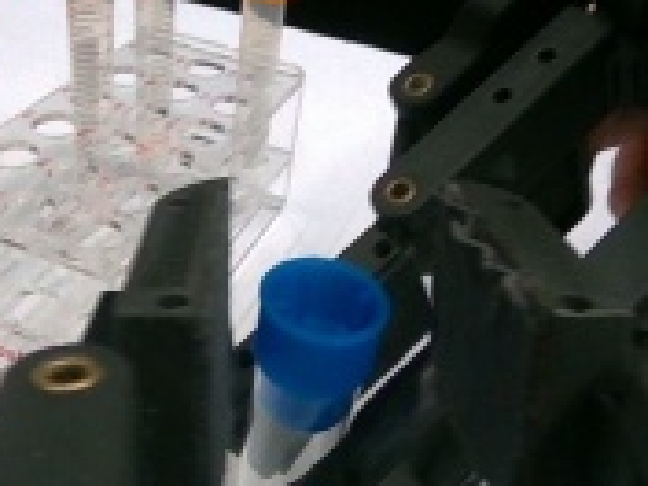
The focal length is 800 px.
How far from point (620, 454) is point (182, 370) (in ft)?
0.130

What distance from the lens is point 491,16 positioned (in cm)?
14.4

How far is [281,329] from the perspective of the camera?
0.095 m

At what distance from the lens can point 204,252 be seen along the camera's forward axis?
0.287ft

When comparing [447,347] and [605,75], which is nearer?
[447,347]

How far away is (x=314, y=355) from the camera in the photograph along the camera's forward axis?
0.095 meters

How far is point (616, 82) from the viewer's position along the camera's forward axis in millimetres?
149

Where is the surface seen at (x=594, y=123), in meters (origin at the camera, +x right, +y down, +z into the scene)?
(0.050, -0.022, 0.152)

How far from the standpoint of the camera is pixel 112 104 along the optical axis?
0.299 meters

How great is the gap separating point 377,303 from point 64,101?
0.766ft

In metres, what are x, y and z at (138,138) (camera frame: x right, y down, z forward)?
(-0.068, -0.038, 0.287)

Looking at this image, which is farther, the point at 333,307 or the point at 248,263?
the point at 248,263

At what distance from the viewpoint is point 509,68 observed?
0.462 ft

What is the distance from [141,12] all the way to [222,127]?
0.066m

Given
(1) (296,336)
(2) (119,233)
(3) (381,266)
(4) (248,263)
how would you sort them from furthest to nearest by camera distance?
1. (4) (248,263)
2. (2) (119,233)
3. (3) (381,266)
4. (1) (296,336)

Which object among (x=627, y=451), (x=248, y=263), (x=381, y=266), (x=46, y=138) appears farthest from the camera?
(x=248, y=263)

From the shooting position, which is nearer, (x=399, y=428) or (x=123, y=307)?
(x=123, y=307)

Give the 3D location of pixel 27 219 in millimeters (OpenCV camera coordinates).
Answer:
(-90, -7, 237)

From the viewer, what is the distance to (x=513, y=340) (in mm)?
76

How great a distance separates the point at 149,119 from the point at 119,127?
0.013 m

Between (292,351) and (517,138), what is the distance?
0.064 metres

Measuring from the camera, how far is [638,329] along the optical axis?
110 millimetres
